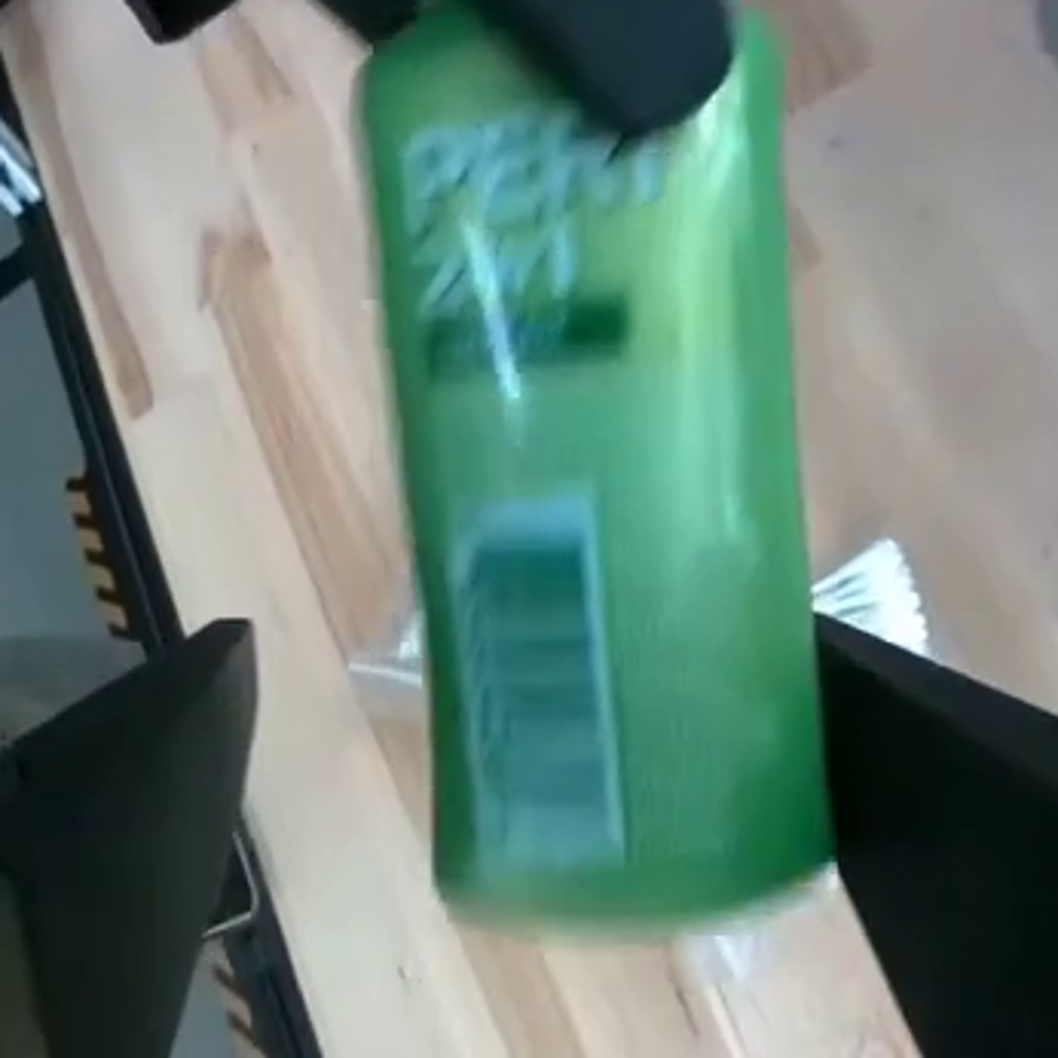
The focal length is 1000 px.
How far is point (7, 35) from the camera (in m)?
0.501
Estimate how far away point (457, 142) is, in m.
0.085
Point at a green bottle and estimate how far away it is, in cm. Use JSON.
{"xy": [579, 249], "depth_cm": 8.2}
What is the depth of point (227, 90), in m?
0.431
